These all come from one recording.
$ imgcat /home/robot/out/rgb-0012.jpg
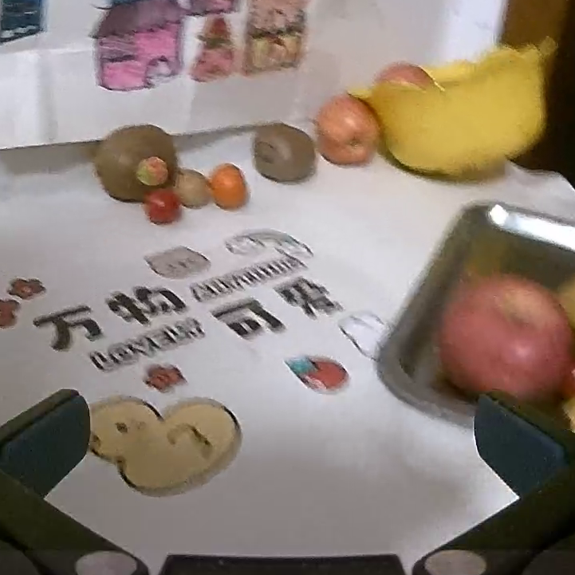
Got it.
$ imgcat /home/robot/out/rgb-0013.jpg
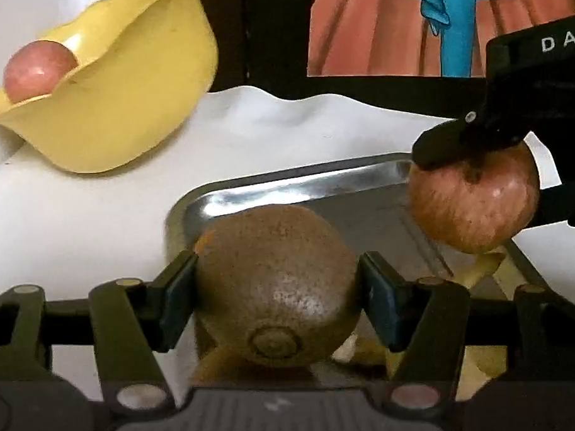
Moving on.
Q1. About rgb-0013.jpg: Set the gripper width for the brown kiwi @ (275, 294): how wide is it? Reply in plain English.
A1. The real width of the brown kiwi @ (275, 294) is roughly 4.6 cm.

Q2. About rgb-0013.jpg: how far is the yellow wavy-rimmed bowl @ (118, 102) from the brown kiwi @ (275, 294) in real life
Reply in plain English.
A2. The vector from the brown kiwi @ (275, 294) to the yellow wavy-rimmed bowl @ (118, 102) has a length of 21.0 cm.

